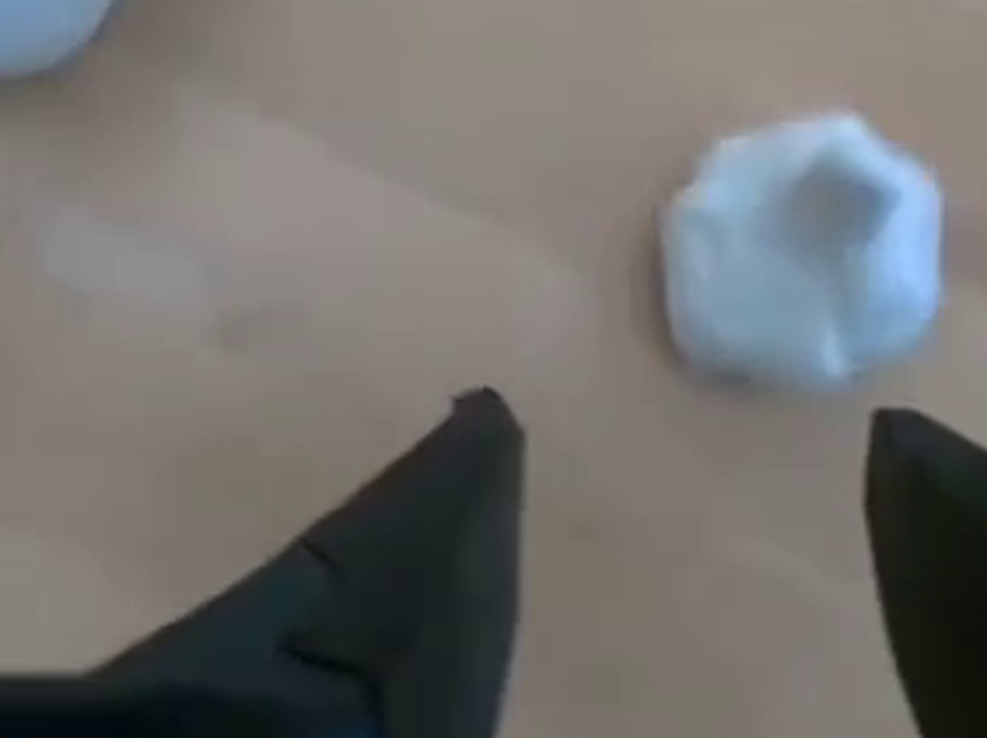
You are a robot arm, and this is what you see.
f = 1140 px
How wide is the loose garlic bulb, so I know how far to open the claw? Answer: 0.055 meters
Tell me the distance from the camera to the loose garlic bulb. Answer: Its depth is about 0.214 meters.
